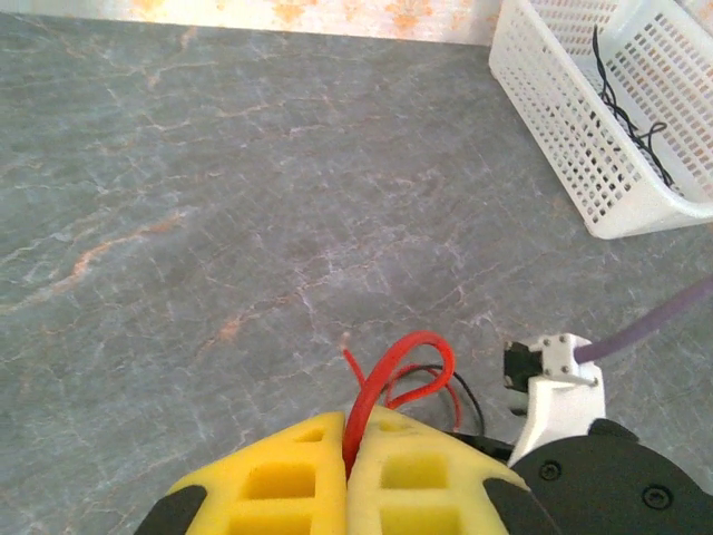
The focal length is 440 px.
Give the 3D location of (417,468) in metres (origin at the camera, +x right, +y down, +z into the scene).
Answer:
(0.011, 0.033, 0.072)

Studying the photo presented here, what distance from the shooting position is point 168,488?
0.26 meters

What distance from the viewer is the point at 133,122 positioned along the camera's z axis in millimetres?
379

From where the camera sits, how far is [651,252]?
0.47m

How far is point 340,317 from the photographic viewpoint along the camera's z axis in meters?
0.34

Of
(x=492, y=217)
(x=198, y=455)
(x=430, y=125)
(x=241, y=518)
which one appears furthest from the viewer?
(x=430, y=125)

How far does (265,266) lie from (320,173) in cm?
11.2

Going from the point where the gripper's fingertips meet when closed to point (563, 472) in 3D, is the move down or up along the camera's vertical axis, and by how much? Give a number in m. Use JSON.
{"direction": "down", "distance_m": 0.024}

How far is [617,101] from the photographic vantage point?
590 millimetres

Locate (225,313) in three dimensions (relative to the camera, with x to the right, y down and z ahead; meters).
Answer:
(-0.091, 0.033, 0.318)

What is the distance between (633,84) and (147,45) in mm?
601

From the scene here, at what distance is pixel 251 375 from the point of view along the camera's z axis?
30.2cm

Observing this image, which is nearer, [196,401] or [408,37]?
[196,401]

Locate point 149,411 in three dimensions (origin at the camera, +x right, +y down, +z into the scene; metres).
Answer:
(-0.127, 0.090, 0.275)

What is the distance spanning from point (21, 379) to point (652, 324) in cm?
34.2

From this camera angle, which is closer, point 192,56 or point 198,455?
point 198,455

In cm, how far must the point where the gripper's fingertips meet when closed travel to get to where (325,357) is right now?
23.1

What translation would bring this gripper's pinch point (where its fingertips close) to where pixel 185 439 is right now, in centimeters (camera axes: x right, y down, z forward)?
(-10.5, 7.2, 17.9)

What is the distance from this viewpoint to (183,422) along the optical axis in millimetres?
276

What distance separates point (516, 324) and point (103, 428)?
319 millimetres

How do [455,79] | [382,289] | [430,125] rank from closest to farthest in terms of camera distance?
[382,289], [430,125], [455,79]

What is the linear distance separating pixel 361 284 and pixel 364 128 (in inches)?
7.09

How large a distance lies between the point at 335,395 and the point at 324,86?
1.058 feet

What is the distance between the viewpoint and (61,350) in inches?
10.97

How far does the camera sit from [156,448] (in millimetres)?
266

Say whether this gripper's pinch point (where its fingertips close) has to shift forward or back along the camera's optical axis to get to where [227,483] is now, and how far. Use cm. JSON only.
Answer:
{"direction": "back", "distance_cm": 3.1}

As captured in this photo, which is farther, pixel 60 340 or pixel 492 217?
pixel 492 217
